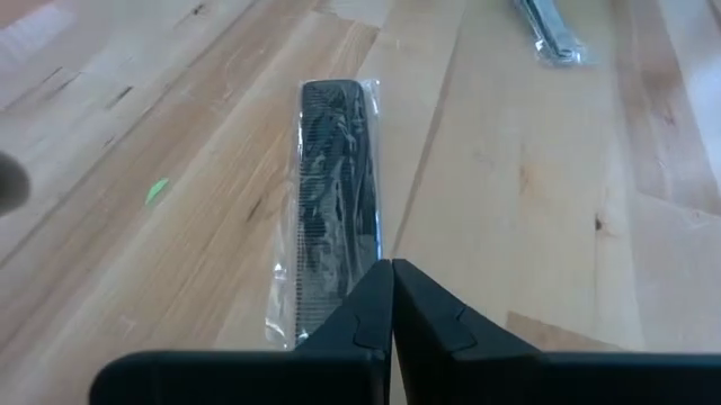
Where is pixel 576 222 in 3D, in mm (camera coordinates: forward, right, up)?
(148, 87, -7)

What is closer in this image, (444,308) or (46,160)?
(444,308)

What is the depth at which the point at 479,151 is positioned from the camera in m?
0.166

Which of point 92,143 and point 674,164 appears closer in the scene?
point 92,143

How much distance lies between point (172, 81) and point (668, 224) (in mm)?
231

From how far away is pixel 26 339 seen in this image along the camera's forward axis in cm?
10.6

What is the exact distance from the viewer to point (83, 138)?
0.149m

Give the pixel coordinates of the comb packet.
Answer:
[338,295]

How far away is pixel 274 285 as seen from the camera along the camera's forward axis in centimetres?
12.2

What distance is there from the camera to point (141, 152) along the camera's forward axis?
0.485 feet

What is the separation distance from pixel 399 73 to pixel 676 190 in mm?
141

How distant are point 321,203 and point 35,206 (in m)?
0.103

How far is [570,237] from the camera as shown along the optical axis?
14.4 centimetres

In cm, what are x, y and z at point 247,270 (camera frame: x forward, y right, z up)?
(12.4, -3.9, -2.2)

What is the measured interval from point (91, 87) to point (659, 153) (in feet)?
0.890

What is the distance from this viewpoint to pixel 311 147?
0.147 m

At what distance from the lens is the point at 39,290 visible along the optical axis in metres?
0.114

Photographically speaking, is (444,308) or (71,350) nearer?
(444,308)
